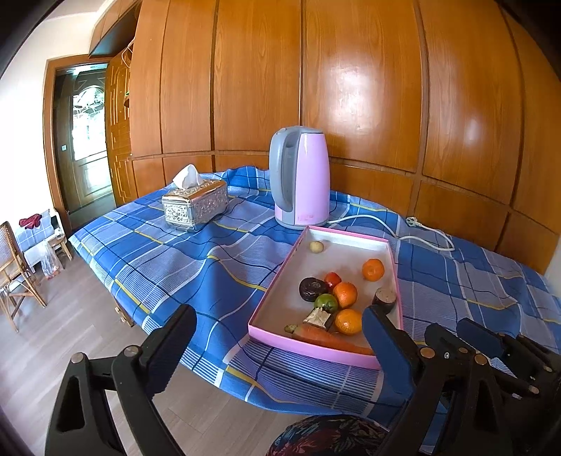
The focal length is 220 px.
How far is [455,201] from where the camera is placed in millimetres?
496

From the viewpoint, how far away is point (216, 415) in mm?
595

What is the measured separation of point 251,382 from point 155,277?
0.901 feet

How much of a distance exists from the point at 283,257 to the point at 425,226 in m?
0.50

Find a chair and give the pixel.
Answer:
(14,267)

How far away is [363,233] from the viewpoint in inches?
19.30

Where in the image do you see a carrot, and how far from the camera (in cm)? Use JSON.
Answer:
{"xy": [326, 339], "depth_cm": 22.4}

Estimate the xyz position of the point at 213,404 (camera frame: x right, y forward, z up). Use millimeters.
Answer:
(-252, 633, -618)

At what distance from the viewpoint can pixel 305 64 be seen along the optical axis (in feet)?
1.67

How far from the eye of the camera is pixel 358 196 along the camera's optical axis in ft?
2.13

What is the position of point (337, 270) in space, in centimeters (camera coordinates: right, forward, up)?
(10.8, 38.1, -4.8)

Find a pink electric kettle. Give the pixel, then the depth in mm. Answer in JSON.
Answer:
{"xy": [302, 177], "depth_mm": 464}

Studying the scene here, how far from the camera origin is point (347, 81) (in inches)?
19.34

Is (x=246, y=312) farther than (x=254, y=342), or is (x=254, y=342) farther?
(x=246, y=312)

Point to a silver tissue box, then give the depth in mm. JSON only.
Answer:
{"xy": [195, 205], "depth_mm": 503}

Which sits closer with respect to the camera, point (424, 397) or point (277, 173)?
point (424, 397)

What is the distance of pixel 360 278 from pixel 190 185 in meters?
0.47

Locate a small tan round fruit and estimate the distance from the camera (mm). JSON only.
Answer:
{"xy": [316, 246], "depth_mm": 429}

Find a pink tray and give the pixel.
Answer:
(267,325)

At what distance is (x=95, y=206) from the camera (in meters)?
2.65

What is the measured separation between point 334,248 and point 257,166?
483mm

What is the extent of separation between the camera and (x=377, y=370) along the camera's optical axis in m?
0.20

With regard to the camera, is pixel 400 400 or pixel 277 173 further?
pixel 277 173
